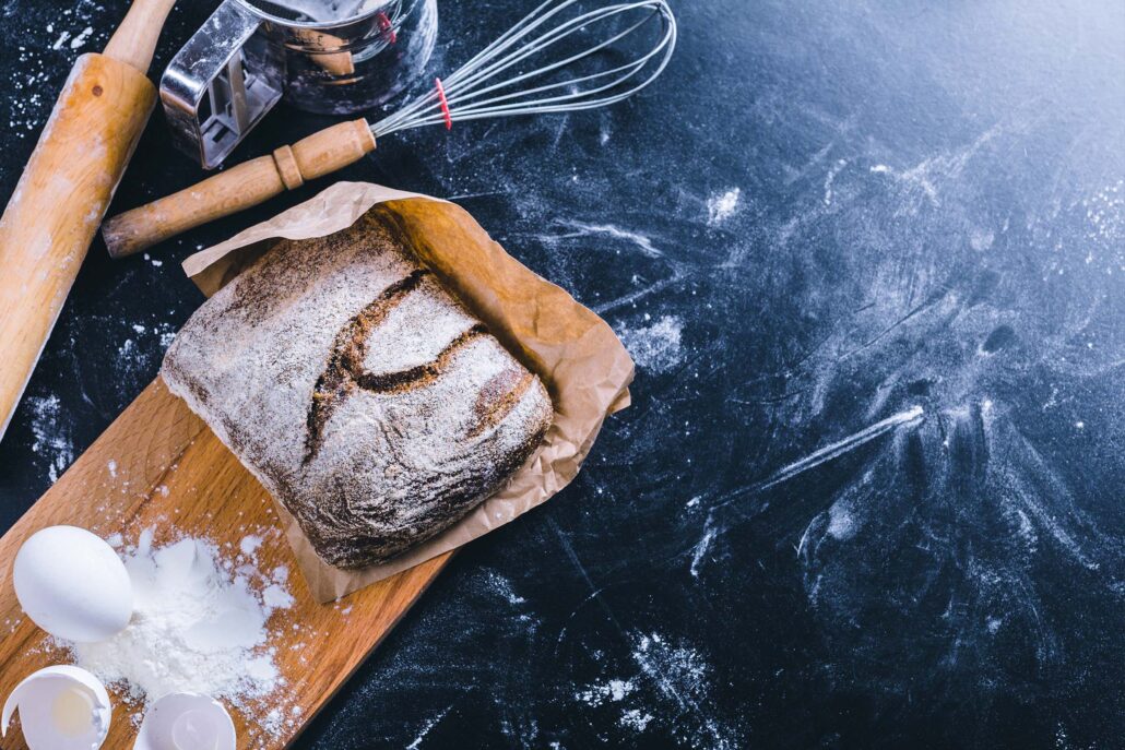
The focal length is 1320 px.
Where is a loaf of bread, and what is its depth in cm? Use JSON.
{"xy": [357, 392], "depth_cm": 56.1}
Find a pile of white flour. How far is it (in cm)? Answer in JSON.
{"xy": [192, 627], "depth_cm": 58.9}
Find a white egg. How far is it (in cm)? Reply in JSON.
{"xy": [72, 585], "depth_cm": 55.0}
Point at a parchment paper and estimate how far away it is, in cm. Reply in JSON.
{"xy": [504, 310], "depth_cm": 60.4}
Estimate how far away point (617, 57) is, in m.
0.657
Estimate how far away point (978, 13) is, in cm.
67.5
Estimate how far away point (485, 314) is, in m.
0.609
